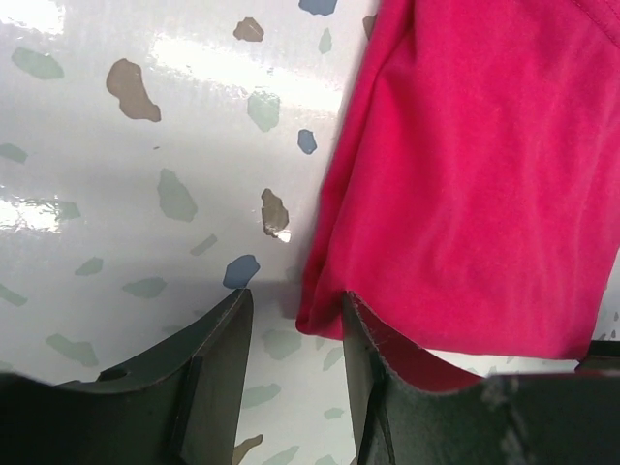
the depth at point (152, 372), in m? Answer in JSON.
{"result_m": 0.073}
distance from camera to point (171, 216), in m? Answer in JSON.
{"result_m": 0.131}
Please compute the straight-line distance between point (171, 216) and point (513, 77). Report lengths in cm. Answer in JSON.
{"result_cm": 15.6}
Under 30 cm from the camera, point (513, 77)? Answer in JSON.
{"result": true}
